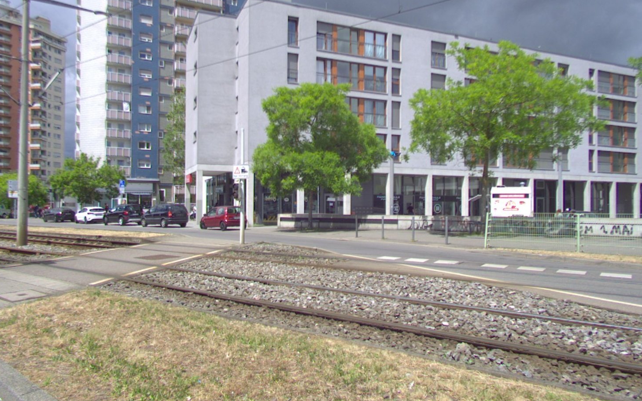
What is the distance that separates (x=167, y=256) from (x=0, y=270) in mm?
3679

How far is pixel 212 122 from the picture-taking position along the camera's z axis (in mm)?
34864

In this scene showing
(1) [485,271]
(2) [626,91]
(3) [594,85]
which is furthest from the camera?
(2) [626,91]

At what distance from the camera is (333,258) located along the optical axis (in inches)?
442

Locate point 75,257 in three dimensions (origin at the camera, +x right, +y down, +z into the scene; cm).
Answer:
(-630, 143, 1100)

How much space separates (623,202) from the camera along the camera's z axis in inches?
2086

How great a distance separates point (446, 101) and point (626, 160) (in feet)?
148

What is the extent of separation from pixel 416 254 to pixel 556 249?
374 cm

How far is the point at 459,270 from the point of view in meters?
9.19

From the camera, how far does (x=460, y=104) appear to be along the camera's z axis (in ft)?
51.7

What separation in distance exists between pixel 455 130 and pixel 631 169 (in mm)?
42040

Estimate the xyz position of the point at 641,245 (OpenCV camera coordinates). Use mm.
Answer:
(9577, 1308, 13683)

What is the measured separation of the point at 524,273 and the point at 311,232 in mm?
14157

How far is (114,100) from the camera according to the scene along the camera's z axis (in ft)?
213

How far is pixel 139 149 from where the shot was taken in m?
66.7

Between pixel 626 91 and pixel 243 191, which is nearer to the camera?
pixel 243 191

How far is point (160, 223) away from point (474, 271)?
984 inches

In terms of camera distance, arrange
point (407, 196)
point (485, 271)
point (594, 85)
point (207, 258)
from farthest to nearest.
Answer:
1. point (407, 196)
2. point (594, 85)
3. point (207, 258)
4. point (485, 271)

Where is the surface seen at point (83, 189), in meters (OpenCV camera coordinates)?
(-22.20, -0.98, 39.86)

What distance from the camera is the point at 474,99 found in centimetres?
1562

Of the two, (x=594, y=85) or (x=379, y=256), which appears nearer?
(x=379, y=256)

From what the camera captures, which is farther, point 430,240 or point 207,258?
point 430,240

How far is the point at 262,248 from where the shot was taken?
13658 millimetres
